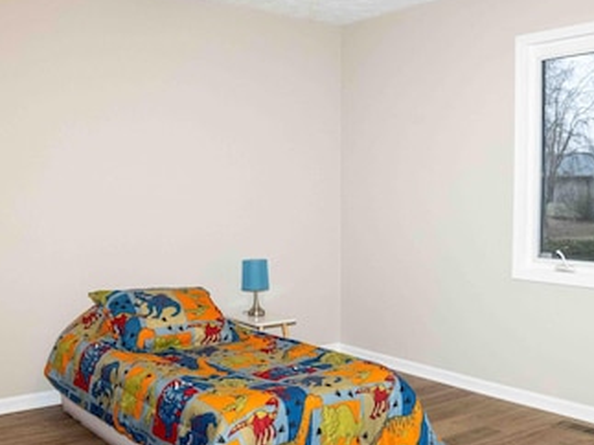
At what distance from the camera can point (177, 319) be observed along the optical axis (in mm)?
4144

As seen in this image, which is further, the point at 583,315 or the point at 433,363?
the point at 433,363

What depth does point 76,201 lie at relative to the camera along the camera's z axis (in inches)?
181

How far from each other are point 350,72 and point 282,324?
2.12 meters

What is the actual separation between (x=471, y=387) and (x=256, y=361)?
1.81 meters

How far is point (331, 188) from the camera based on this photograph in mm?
5844

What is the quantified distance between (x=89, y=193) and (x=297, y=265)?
1.75 meters

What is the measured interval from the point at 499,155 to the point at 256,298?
77.1 inches

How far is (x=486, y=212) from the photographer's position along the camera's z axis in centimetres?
474

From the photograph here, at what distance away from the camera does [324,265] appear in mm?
5821

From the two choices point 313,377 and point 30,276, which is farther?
point 30,276

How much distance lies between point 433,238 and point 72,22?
280 cm

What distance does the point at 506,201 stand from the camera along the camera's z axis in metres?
4.60

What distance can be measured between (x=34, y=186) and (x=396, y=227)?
2.56 metres

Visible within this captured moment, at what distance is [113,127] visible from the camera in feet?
15.4

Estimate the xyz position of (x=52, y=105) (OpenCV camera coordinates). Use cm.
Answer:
(-150, -72, 447)

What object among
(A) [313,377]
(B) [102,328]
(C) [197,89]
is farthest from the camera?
(C) [197,89]

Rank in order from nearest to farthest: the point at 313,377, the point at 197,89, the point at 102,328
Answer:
the point at 313,377 → the point at 102,328 → the point at 197,89

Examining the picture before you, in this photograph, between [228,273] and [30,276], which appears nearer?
[30,276]

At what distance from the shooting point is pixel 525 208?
4.55 meters

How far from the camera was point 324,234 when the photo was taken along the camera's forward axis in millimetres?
5812

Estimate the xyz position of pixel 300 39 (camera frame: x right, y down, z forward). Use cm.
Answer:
(3, -142, 559)

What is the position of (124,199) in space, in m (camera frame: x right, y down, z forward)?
(-1.13, -0.15, 4.78)
